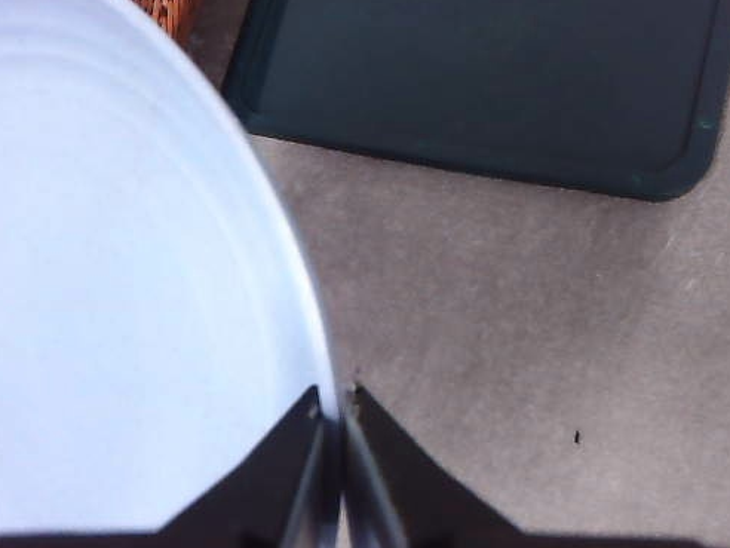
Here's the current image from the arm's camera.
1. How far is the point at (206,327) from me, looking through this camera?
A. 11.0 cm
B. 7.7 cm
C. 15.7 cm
C. 15.7 cm
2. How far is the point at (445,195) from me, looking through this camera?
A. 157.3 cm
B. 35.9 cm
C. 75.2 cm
B. 35.9 cm
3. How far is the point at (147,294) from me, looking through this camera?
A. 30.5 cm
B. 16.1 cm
B. 16.1 cm
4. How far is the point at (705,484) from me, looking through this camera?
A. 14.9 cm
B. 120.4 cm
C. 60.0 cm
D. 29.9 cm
D. 29.9 cm
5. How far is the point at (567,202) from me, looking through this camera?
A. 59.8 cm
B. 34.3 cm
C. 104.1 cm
B. 34.3 cm
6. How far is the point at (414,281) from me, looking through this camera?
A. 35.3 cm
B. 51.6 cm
A. 35.3 cm
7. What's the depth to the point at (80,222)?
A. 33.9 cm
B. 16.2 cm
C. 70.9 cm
B. 16.2 cm
